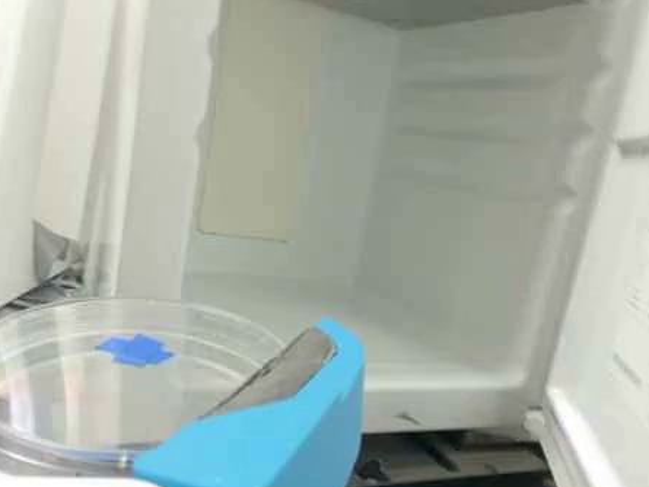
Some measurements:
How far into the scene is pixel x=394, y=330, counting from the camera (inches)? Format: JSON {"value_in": 21.6}
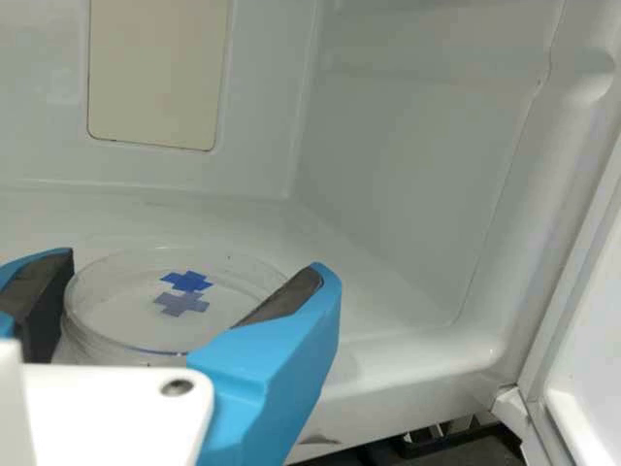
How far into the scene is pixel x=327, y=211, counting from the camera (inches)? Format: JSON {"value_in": 14.2}
